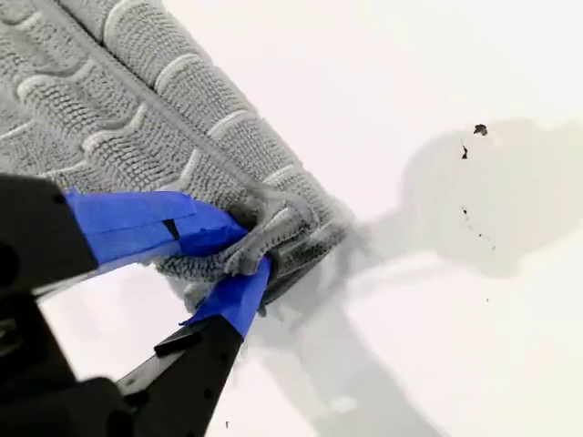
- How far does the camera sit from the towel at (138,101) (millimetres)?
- 151 millimetres.
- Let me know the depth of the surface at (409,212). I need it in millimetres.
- I'd estimate 152 millimetres.
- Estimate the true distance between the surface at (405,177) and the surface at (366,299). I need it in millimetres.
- It's about 53 millimetres.
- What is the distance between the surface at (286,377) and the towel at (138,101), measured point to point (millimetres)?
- It comes to 134 millimetres.
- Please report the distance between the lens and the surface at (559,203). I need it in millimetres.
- Looks like 134 millimetres.
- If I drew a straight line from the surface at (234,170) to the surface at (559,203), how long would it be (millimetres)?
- The distance is about 111 millimetres.
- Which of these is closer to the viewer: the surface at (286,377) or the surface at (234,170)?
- Pretty sure it's the surface at (234,170).
